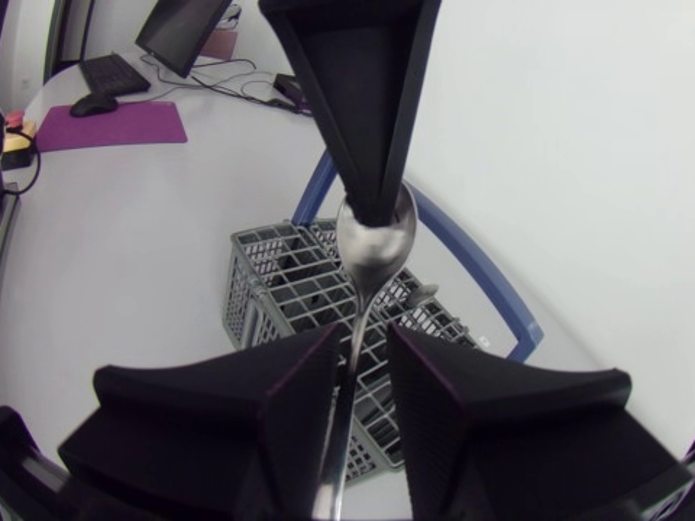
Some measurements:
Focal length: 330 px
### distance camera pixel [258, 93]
98.1 cm

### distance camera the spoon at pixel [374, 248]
11.1 cm

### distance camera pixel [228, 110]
77.4 cm

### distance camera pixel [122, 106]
59.0 cm

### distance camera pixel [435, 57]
74.7 cm

